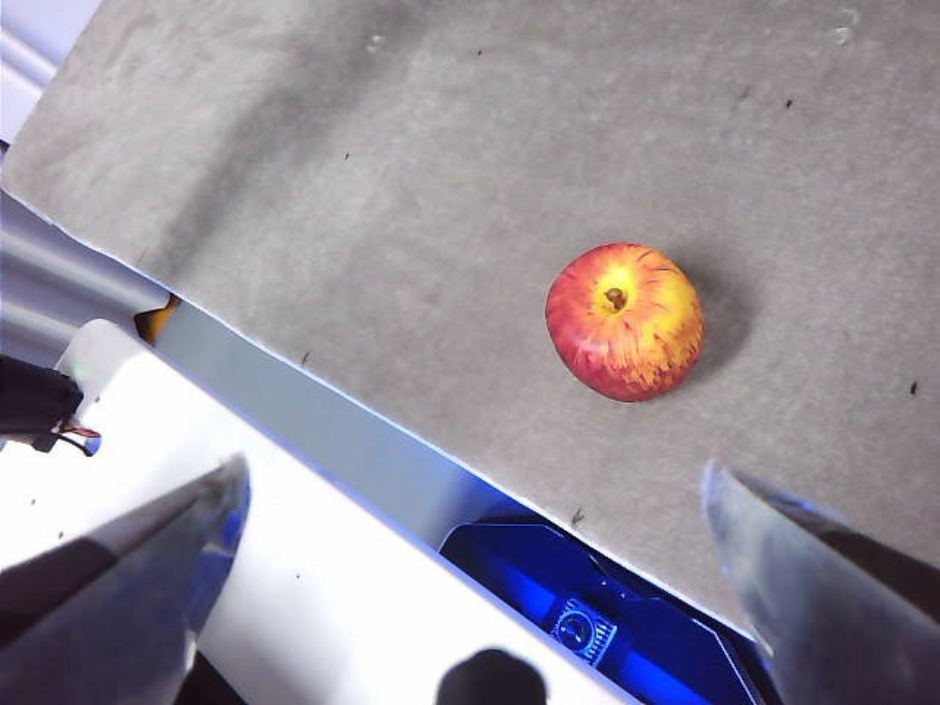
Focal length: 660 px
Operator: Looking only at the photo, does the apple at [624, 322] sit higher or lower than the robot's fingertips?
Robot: Higher.
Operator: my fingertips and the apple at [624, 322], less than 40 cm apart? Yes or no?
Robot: Yes.
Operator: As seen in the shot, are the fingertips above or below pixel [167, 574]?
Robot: Above.
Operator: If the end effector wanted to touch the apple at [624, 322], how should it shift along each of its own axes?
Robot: 6.3 cm to the right / 2.1 cm down / 15.9 cm forward.
